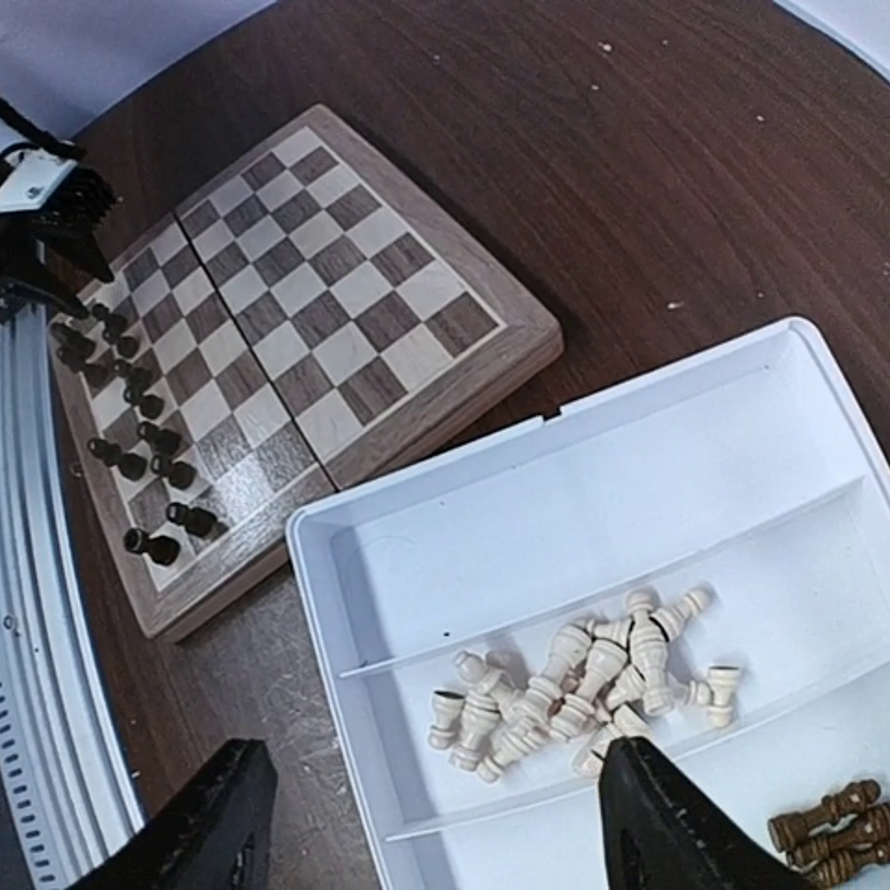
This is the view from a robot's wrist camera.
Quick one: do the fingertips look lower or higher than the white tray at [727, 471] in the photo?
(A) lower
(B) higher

(A)

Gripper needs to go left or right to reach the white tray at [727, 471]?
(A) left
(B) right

(B)

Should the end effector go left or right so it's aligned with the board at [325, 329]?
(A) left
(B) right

(A)

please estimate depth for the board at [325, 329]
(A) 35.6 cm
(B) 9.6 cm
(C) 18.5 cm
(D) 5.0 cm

(A)

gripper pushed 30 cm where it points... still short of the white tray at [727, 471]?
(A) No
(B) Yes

(A)

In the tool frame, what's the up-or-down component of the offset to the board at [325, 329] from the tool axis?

Up 0.3 cm

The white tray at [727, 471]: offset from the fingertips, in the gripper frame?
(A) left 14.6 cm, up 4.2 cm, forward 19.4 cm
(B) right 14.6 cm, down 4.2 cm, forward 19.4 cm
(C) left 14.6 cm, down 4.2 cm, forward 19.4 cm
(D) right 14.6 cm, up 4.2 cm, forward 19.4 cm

(B)

